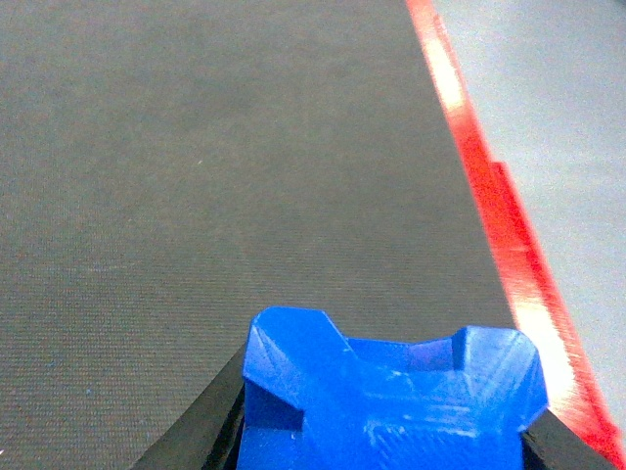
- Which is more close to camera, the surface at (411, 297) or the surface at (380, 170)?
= surface at (411, 297)
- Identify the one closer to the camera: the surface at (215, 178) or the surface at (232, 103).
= surface at (215, 178)
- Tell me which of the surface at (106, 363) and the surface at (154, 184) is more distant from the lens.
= surface at (154, 184)
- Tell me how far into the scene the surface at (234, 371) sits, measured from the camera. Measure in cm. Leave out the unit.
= 8.3
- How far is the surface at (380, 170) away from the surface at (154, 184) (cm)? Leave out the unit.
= 18.7
